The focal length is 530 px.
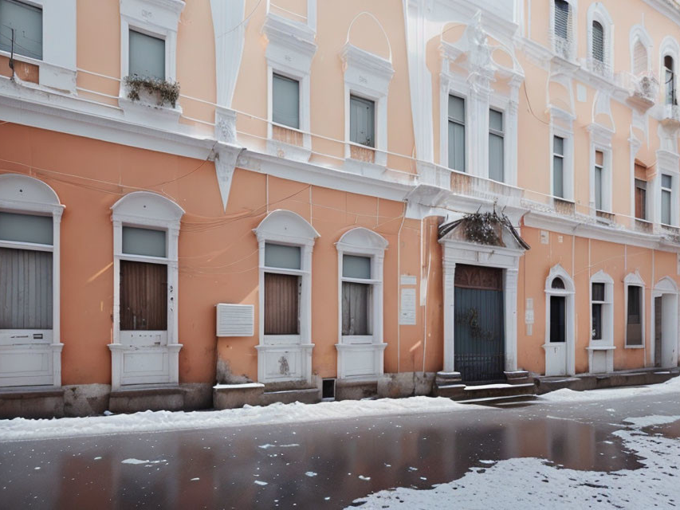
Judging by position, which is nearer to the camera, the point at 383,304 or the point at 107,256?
the point at 107,256

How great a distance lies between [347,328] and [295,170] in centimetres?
348

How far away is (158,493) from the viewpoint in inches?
206

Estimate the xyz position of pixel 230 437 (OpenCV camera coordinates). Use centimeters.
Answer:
(-152, 255, 740)

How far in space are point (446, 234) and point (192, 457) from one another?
25.7 feet

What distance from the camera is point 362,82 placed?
11323mm

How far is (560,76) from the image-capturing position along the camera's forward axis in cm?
1525

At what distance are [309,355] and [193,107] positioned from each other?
5.05 meters

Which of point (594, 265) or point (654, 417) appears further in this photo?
point (594, 265)

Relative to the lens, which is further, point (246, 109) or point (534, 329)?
point (534, 329)

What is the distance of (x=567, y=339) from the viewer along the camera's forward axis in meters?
15.1

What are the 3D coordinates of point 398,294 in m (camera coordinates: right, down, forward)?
(1.31, 0.88, 11.72)

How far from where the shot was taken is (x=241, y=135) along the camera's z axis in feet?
31.8

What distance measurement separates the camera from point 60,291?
801 cm

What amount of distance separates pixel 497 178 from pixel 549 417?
6.43 metres

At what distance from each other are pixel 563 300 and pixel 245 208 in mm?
10218

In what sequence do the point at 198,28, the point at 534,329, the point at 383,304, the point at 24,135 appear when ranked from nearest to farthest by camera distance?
the point at 24,135
the point at 198,28
the point at 383,304
the point at 534,329

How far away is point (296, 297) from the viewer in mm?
10520

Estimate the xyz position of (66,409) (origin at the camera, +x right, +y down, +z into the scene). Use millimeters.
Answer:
(-4068, 2307, 7921)

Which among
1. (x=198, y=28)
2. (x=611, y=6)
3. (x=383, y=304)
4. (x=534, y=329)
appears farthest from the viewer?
(x=611, y=6)

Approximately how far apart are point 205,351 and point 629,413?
27.7 ft

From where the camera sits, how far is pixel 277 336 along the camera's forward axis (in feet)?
33.1

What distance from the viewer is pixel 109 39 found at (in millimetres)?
8541
